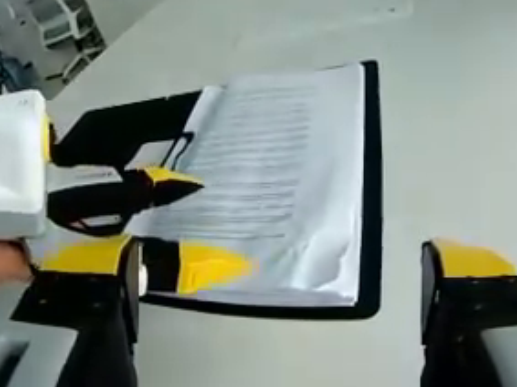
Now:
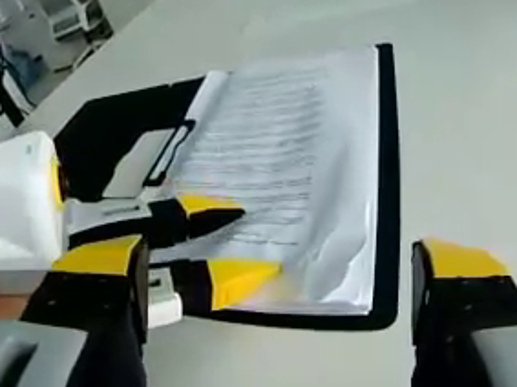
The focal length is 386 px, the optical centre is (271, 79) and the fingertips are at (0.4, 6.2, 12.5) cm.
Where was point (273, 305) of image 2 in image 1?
[264, 297]
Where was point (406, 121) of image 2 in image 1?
[389, 131]
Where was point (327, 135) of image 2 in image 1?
[316, 144]
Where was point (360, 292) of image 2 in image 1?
[347, 286]
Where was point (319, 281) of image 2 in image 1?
[307, 276]
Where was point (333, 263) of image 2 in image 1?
[320, 259]
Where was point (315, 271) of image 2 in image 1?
[303, 265]
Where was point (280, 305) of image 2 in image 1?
[271, 297]
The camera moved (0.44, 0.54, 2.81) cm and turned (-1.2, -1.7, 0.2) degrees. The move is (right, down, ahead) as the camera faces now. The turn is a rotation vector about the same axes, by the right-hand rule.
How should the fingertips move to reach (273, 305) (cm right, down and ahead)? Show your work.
Same point in image 1: (264, 297)
Lens distortion: large, but it has little effect on this depth
Without the rotation = (264, 297) rotated by (1.2, 1.7, -0.2) degrees = (276, 286)
Parallax in y = 286 - 305 = -19 px
Pixels from centre = 286 - 79 = 207 px
Depth = (focal length * move down - pixels from centre * move ahead) / parallax = (386 * 0.54 - 207 * 2.81) / (-19) = (208.44 - 581.67) / (-19) = -373.23 / (-19) = 19.6 cm
Right of the camera: about 0.1 cm
Down from the camera: about 13.1 cm
Offset = (right, down, depth) - fingertips = (0.1, 13.1, 19.6) - (0.4, 6.2, 12.5) = (-0.3, 6.9, 7.1) cm
Would the fingertips close on that exact spot? no
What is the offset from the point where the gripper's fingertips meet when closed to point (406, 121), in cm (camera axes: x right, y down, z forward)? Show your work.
Same point in image 1: (389, 131)
Lens distortion: small
Without the rotation = (389, 131) rotated by (1.2, 1.7, -0.2) degrees = (401, 123)
Parallax in x = 401 - 406 = -5 px, too small to triangulate
Depth: about 31.0 cm
Right of the camera: about 11.4 cm
Down from the camera: about 3.5 cm
Offset = (right, down, depth) - fingertips = (11.4, 3.5, 31.0) - (0.4, 6.2, 12.5) = (11.0, -2.7, 18.5) cm
Would the fingertips close on that exact spot? no
